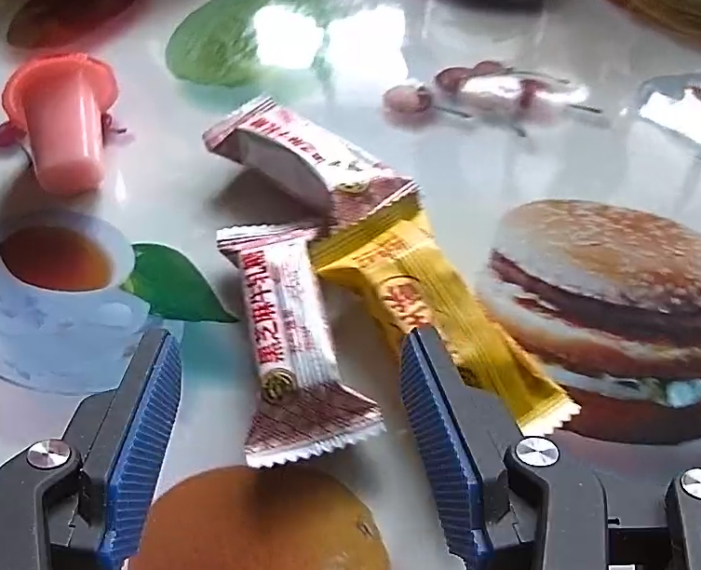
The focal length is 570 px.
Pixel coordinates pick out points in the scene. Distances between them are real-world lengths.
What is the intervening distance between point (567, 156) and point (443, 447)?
0.144 m

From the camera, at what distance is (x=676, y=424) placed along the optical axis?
0.470ft

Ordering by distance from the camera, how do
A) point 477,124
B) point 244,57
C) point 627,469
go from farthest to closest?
point 244,57, point 477,124, point 627,469

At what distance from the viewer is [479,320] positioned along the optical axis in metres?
0.142

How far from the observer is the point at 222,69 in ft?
0.753

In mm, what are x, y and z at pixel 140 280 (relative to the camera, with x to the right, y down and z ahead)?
(-67, 0, 175)

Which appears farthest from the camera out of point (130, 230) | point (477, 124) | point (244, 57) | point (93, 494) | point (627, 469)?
point (244, 57)

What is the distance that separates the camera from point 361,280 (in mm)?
155

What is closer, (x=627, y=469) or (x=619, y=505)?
(x=619, y=505)

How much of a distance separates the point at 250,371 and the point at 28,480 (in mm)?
92

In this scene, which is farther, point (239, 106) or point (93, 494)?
point (239, 106)

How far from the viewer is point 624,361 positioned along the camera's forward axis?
0.507ft

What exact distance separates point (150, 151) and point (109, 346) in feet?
0.270

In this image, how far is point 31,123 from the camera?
176 mm

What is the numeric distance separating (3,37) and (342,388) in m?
0.279

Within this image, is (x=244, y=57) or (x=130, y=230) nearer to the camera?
(x=130, y=230)

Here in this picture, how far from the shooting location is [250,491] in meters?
0.141

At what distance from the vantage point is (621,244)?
0.176 metres

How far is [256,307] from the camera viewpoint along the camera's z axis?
5.89 inches

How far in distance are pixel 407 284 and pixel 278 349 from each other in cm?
3.7

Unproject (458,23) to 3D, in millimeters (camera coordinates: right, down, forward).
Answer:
(52, -118, 241)

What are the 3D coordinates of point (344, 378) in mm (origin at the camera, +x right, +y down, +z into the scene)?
(-1, 26, 159)

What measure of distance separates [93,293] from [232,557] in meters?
0.094
